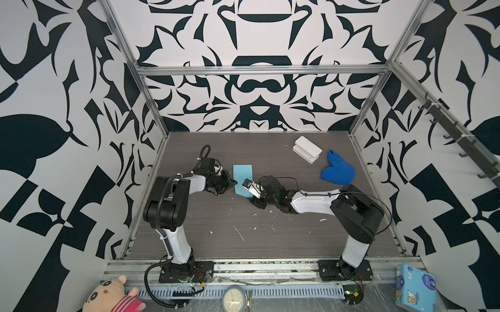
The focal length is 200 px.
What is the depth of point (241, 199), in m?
0.956
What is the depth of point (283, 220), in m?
0.886
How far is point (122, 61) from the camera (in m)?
0.895
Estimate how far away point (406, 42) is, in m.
0.850
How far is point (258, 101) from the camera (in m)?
1.124
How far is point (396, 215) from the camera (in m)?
0.914
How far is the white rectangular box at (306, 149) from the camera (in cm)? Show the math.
Real size ≈ 15.7 cm
Opposite edges: (294, 141), (318, 157)
Size in pixels = √((318 − 294)² + (157 − 141)²) = 29 px
Distance from the camera = focal length × real size / size in pixels = 200 × 15.7 / 29 = 108.3 cm
